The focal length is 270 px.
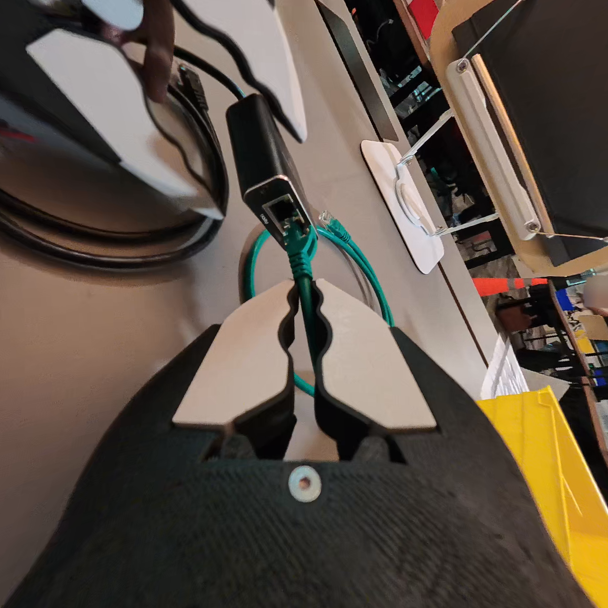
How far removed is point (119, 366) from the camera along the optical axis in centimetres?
12.8

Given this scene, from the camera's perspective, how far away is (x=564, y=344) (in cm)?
368.9

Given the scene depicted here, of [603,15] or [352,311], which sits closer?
[352,311]

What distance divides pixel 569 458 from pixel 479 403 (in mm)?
100

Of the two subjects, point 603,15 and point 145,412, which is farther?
point 603,15

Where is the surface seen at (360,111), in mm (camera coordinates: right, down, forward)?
(92, -318, 436)

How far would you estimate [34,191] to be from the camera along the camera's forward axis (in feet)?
0.41

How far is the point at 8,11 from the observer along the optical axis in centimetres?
8.6

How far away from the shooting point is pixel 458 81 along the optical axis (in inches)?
11.32

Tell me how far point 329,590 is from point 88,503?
4.5 cm

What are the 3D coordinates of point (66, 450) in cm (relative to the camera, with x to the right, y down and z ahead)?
(-9.4, 5.8, 10.9)

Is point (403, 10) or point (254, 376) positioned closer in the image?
point (254, 376)

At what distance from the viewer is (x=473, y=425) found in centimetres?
6.6

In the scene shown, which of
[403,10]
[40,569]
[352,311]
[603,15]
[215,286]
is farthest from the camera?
[403,10]

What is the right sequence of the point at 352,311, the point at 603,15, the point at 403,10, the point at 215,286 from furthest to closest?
the point at 403,10
the point at 603,15
the point at 215,286
the point at 352,311

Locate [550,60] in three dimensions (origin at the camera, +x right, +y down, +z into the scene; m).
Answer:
(0.252, -0.251, 0.269)

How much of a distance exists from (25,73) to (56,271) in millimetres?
73

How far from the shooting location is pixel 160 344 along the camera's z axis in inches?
5.60

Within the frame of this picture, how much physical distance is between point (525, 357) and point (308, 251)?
499.7cm

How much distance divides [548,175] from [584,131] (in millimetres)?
48

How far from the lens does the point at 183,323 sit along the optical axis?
153 mm

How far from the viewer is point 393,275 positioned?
349mm

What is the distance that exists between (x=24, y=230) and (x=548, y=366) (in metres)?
5.06
